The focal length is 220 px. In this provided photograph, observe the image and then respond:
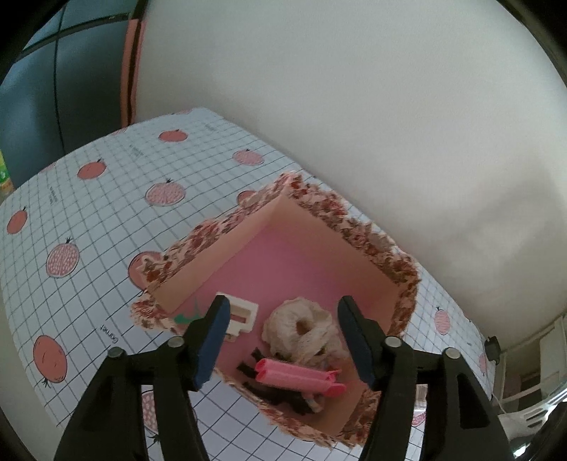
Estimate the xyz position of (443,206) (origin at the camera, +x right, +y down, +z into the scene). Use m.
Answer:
(0.407, -0.093, 0.436)

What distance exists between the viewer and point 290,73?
48.6cm

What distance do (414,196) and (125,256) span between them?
2.048ft

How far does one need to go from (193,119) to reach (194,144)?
0.165m

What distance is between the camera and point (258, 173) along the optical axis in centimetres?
46.4

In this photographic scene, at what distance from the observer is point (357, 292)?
340 millimetres

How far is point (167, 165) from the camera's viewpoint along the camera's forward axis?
0.390 m

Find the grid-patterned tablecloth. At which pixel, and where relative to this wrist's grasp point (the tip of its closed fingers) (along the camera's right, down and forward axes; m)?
(106, 213), offset (-0.300, -0.085, 0.149)

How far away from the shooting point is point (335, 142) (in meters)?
0.533

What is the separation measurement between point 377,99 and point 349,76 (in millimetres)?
95

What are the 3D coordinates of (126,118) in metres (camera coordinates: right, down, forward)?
(-1.076, -0.857, 1.025)

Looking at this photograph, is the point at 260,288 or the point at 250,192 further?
the point at 250,192

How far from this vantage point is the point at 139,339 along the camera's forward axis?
204mm

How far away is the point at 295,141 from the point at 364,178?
23.3 cm

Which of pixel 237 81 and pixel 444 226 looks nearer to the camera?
pixel 444 226

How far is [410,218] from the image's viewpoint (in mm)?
509

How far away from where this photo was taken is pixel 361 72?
1.289 ft

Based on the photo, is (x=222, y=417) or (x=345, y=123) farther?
(x=345, y=123)
